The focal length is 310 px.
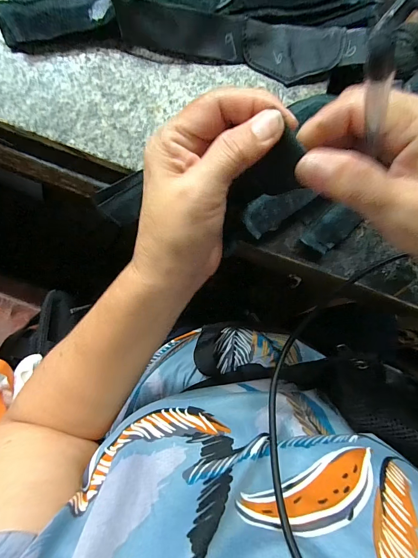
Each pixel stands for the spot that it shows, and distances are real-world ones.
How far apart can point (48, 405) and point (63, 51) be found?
0.971 ft

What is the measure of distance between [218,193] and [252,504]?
7.61 inches

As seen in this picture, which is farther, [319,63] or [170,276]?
[319,63]

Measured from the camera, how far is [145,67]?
0.915 feet

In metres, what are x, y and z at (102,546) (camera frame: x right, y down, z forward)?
(-0.052, 0.130, 0.143)

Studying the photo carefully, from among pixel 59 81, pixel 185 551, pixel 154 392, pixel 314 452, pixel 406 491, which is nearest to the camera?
pixel 185 551

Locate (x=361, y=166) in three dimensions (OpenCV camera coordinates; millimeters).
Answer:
(71, -52, 148)

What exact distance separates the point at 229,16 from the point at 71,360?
12.24 inches

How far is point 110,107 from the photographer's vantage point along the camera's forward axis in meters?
0.274

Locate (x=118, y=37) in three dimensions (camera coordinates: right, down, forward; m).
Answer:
(-0.077, -0.204, 0.272)

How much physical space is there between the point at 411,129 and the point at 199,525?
0.221 meters

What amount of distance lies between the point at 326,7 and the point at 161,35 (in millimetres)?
147

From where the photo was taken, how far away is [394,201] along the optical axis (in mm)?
148

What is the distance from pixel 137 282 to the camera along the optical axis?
194 millimetres

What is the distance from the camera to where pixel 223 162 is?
6.11 inches

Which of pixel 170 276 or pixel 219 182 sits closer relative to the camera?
pixel 219 182

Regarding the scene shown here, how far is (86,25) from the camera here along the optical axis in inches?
10.35

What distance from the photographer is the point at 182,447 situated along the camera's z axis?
0.207 meters

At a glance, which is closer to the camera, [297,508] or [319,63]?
[297,508]

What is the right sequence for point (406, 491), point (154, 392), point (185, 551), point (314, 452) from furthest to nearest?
point (154, 392), point (314, 452), point (406, 491), point (185, 551)

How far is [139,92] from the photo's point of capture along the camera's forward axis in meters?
0.278

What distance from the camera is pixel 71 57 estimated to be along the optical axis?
27.3 centimetres

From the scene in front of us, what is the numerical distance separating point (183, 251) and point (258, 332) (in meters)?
0.253
